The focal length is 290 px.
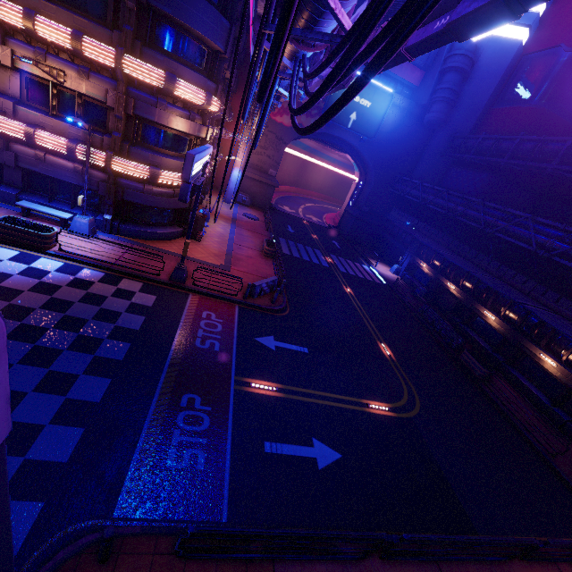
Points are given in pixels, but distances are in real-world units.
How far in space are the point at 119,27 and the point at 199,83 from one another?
4057mm

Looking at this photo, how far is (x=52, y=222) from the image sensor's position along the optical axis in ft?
54.0

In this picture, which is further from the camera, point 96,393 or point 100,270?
point 100,270

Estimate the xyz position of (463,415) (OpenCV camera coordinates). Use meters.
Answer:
(9.46, 6.89, 15.26)

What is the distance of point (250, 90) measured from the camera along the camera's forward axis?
27.0 feet

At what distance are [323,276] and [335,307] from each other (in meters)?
5.28

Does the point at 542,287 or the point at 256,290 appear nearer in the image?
the point at 256,290

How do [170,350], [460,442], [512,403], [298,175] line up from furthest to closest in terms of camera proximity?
[298,175]
[512,403]
[460,442]
[170,350]

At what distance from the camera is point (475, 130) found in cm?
3525

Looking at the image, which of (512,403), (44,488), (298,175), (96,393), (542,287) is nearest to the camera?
(44,488)

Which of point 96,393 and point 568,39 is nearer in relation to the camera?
point 96,393

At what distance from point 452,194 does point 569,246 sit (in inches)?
611

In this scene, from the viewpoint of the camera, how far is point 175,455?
8289 mm

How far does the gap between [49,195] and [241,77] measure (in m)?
27.6

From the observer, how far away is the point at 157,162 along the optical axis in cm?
1667

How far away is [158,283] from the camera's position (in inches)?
606

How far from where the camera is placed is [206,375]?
11211mm

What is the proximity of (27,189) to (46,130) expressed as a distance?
13.3 feet

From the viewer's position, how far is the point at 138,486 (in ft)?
24.0

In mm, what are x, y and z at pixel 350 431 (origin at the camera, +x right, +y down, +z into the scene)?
(2598, 5824, 11469)

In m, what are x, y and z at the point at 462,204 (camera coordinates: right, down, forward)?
(17.47, -8.10, 28.31)

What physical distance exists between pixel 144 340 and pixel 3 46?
1524 centimetres

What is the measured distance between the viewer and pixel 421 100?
35.2m
